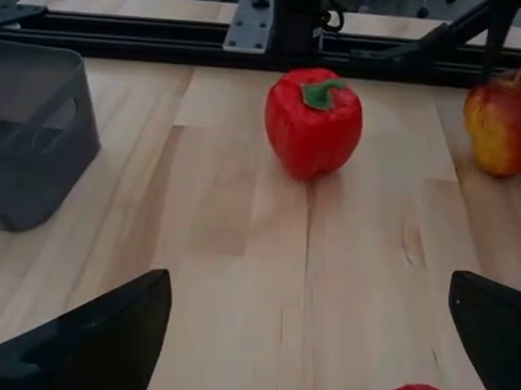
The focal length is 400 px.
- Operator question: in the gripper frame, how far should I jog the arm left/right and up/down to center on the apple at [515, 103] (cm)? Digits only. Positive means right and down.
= [18.5, -3.6]
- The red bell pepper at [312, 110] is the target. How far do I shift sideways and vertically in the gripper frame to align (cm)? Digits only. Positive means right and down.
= [1.3, -3.2]
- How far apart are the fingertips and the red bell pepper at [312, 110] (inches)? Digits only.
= 8.7
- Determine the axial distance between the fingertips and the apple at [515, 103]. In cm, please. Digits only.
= 24.9
